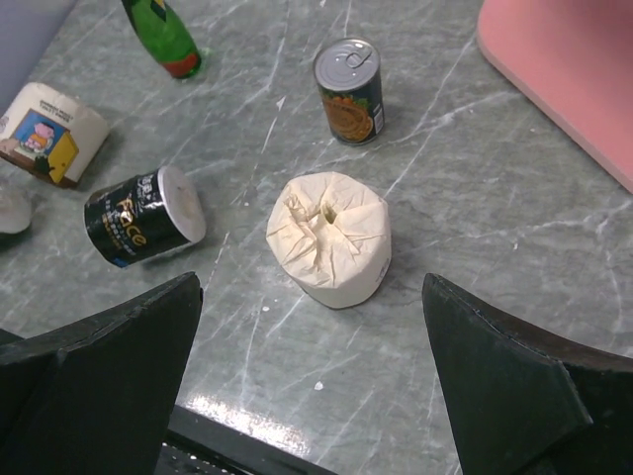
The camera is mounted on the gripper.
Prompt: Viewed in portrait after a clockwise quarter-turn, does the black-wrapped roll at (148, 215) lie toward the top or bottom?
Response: Top.

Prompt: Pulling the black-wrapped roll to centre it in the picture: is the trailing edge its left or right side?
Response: Left.

